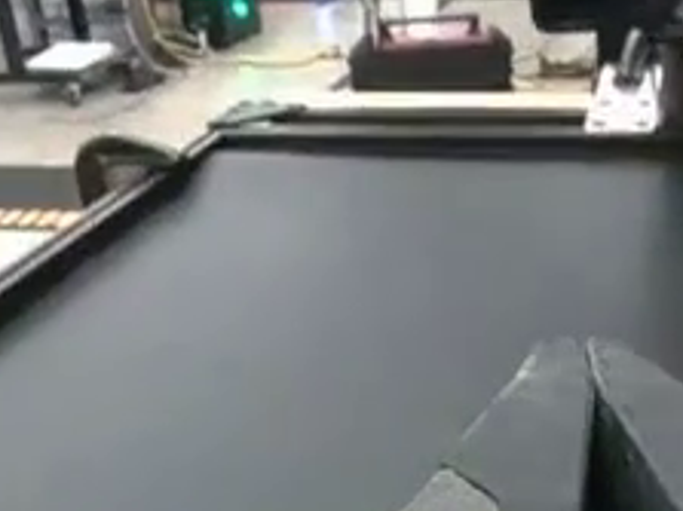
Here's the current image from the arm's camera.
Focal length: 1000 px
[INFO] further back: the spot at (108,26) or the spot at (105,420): the spot at (108,26)
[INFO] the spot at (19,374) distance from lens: 0.496m
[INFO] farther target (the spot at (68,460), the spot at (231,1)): the spot at (231,1)
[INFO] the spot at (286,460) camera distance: 0.404m
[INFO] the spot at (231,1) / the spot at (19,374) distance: 4.594m
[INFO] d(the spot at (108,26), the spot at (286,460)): 4.894m
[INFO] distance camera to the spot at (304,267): 0.567m
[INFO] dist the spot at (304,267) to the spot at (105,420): 0.156m
